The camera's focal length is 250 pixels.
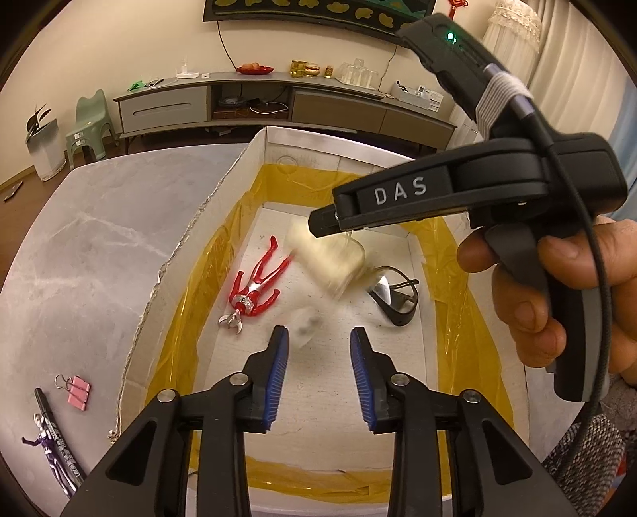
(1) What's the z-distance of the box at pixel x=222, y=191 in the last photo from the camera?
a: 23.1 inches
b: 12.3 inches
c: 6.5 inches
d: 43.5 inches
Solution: c
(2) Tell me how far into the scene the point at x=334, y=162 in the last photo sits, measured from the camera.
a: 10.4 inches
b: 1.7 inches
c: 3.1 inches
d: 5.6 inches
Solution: a
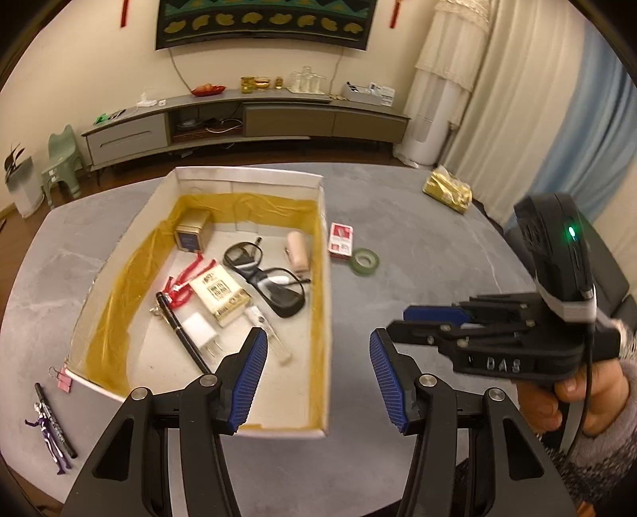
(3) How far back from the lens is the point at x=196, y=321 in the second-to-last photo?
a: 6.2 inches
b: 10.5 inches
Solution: a
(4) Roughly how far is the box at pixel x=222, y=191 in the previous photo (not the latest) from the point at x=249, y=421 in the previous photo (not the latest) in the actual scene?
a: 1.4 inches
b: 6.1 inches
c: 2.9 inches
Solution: b
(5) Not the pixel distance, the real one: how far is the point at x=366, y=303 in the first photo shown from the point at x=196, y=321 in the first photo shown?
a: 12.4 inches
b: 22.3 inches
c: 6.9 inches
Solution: c
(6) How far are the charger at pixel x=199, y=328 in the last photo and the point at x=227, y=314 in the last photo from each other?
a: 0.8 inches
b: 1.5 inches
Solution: b
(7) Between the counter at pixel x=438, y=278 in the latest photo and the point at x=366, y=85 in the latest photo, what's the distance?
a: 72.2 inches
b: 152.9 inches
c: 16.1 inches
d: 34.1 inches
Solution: a
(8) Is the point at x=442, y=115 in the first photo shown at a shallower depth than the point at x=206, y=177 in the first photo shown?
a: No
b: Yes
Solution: a
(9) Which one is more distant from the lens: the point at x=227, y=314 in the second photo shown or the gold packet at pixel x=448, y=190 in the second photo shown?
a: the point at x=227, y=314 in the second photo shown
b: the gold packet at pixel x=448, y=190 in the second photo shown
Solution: b
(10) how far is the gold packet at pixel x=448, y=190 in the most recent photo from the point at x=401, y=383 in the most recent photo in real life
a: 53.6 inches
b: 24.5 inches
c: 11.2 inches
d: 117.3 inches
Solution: b
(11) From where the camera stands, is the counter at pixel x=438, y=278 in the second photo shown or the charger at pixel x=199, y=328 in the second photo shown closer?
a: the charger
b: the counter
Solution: a
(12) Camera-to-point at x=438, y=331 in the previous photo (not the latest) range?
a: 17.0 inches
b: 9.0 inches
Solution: b
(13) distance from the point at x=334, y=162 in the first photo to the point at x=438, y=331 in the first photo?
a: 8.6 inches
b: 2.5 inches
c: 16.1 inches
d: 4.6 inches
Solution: a
